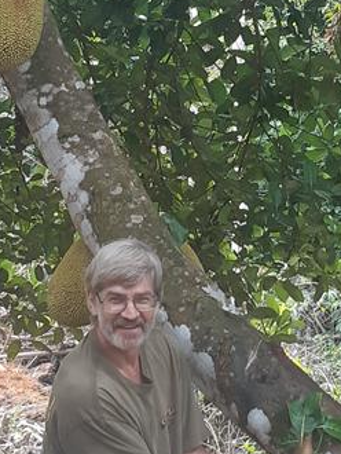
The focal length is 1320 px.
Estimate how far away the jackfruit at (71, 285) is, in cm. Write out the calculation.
Edge pixels: (76, 238), (74, 333)
True size ~ 18.8 cm
Size in the image = sqrt((76 - 74)**2 + (333 - 238)**2) = 95 px
Depth = focal length * true size / size in the image = 1320 * 18.8 / 95 = 261.2 cm
